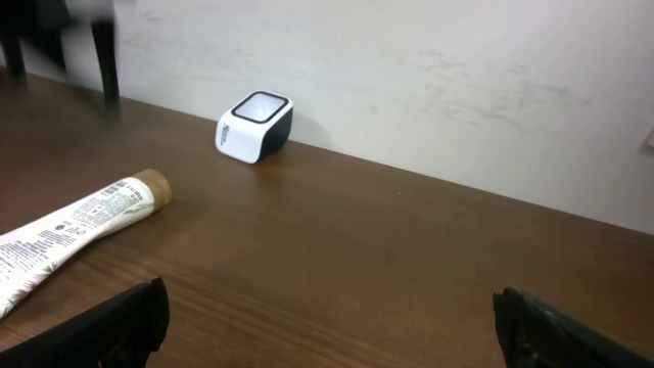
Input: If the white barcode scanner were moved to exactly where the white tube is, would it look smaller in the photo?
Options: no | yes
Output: no
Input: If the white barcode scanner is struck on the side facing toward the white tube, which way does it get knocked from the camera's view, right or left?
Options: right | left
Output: right
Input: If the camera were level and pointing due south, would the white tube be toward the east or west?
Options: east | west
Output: east
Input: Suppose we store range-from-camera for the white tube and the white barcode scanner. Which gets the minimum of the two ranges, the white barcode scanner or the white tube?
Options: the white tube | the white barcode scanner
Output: the white tube
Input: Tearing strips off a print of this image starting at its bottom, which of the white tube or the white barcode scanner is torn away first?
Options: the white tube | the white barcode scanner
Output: the white tube
